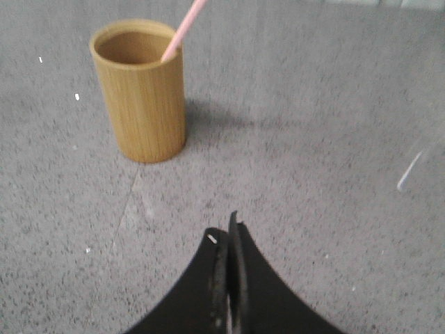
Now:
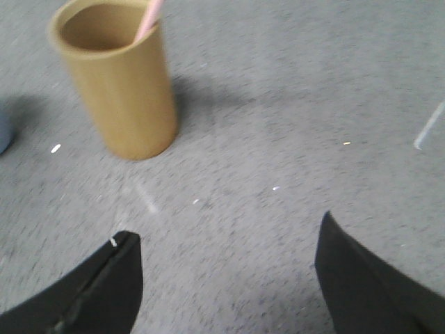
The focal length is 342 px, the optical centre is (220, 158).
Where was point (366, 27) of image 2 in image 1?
[352, 74]
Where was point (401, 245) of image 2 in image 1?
[379, 251]
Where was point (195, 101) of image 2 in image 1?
[200, 120]
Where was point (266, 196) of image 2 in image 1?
[262, 202]
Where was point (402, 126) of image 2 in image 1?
[381, 155]
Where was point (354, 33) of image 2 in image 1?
[342, 78]
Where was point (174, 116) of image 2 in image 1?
[185, 127]
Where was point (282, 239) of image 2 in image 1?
[275, 238]
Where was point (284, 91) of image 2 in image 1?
[280, 118]
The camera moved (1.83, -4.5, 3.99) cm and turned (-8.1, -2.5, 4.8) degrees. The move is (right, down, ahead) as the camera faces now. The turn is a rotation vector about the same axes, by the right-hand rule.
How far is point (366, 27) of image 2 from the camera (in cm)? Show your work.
Same point in image 1: (352, 74)
Lens distortion: small
With the camera's turn undone = (352, 74) rotated by (8.1, 2.5, -4.8) degrees = (366, 6)
Disparity in y = 6 − 27 = -21 px
Pixels from centre = 6 − 158 = -152 px
Depth = (focal length × move down − pixels from centre × move ahead) / disparity = (342 × (-4.5) − (-152) × 3.99) / (-21) = (-1539 − (-606.48)) / (-21) = -932.52 / (-21) = 44.4 cm
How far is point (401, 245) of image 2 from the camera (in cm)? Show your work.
Same point in image 1: (379, 251)
Lens distortion: small
With the camera's turn undone = (379, 251) rotated by (8.1, 2.5, -4.8) degrees = (398, 188)
Disparity in y = 188 − 245 = -57 px
Pixels from centre = 188 − 158 = 30 px
Depth = (focal length × move down − pixels from centre × move ahead) / disparity = (342 × (-4.5) − 30 × 3.99) / (-57) = (-1539 − 119.7) / (-57) = -1658.7 / (-57) = 29.1 cm
